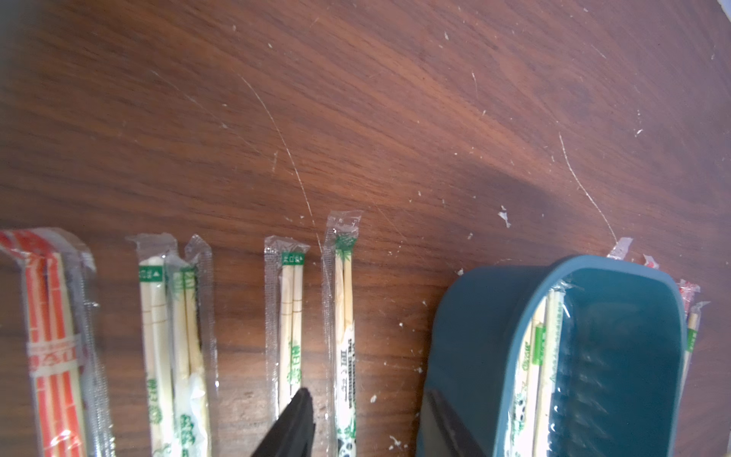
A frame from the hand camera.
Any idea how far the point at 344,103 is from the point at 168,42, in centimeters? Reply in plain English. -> Going straight from the point at 344,103 to the point at 168,42 covers 7.7 centimeters.
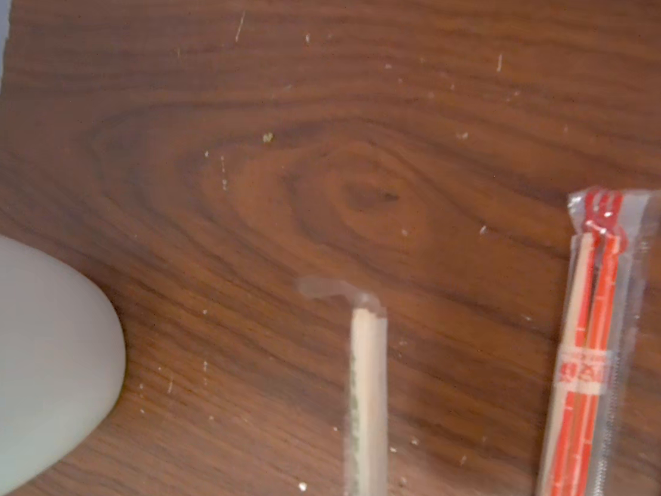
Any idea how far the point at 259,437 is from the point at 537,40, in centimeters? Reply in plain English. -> Going straight from the point at 259,437 to the point at 537,40 covers 15.1 centimeters.
